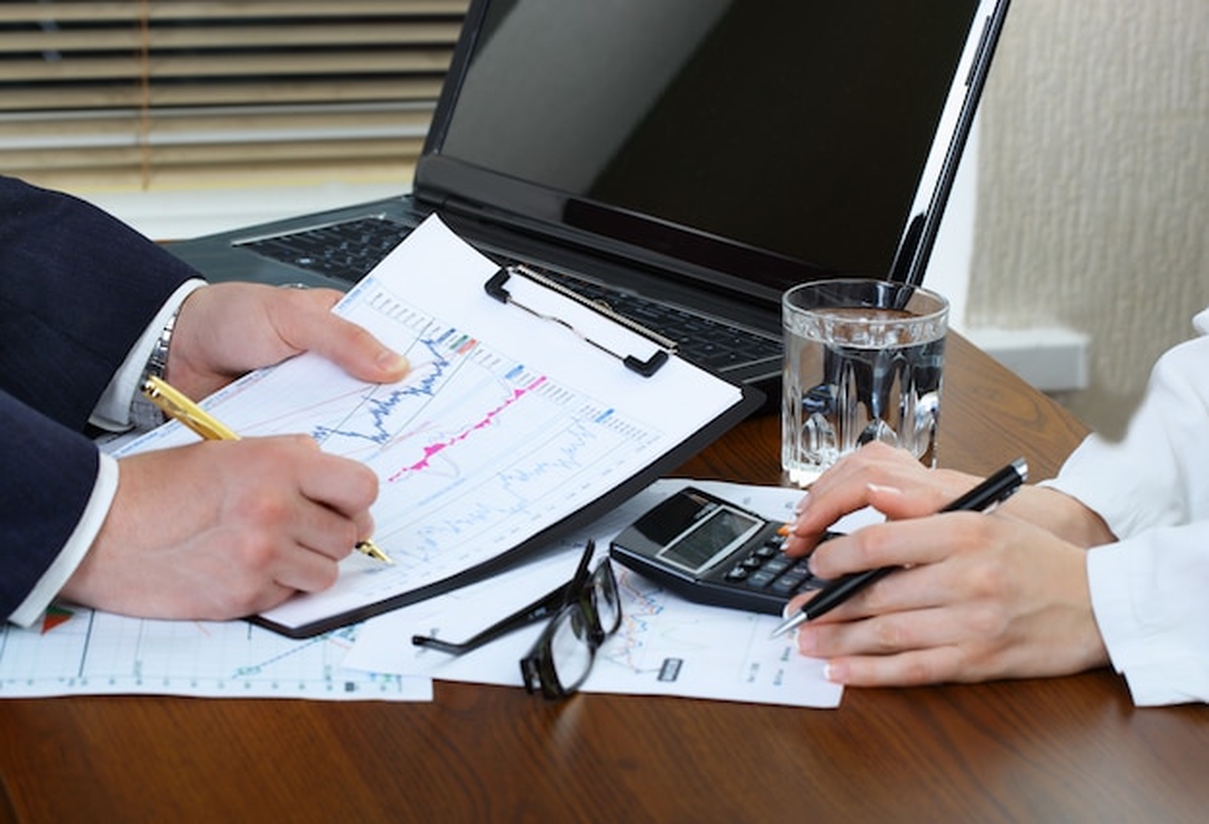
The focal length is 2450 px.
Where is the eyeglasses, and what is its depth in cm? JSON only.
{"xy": [562, 631], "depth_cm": 104.4}
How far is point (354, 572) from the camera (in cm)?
109.9
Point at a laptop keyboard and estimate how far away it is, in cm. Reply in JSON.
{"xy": [387, 234], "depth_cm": 156.5}
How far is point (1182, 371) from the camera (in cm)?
116.9
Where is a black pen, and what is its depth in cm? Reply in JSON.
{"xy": [870, 576], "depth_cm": 102.7}
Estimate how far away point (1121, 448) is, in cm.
115.0
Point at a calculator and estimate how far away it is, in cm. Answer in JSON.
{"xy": [713, 554], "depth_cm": 109.9}
